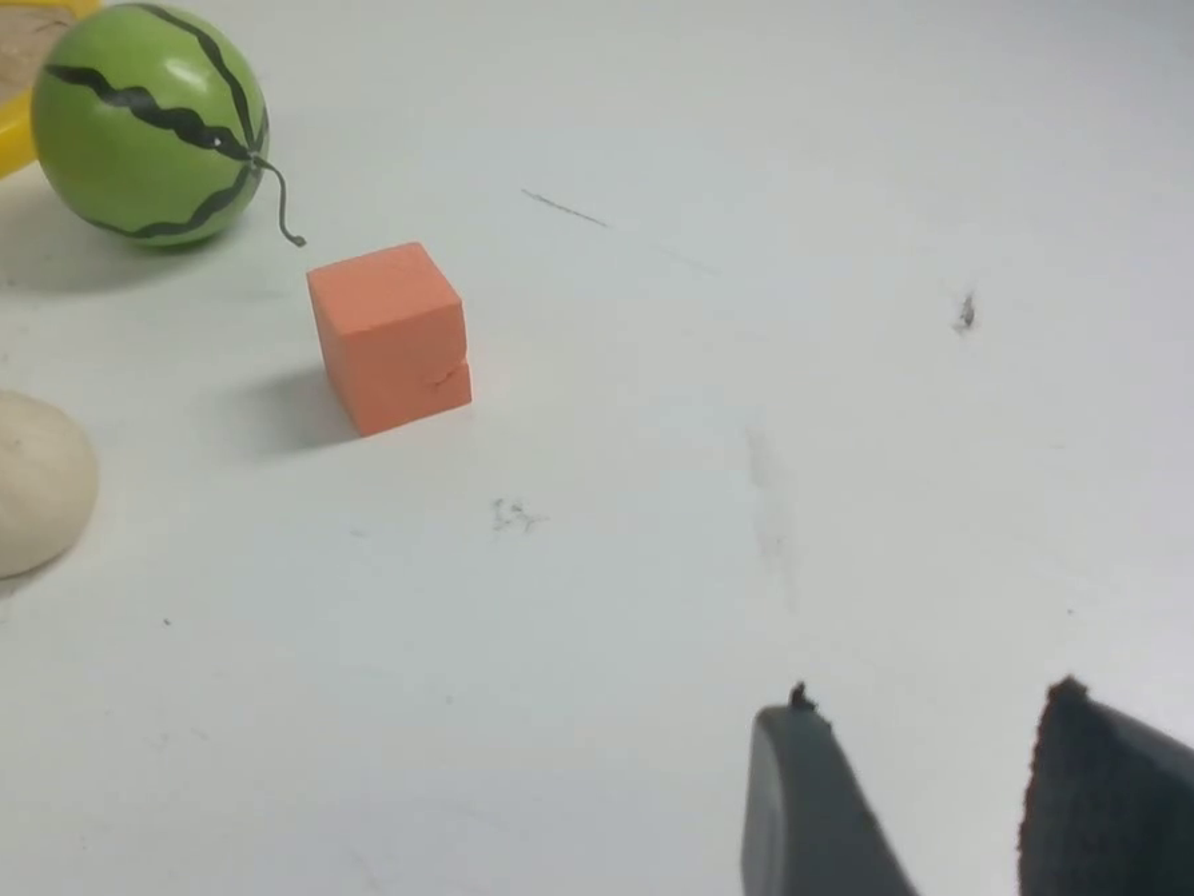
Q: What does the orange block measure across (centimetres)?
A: 4.1
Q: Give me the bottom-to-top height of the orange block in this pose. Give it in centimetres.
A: 3.6
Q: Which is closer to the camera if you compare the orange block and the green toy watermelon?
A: orange block
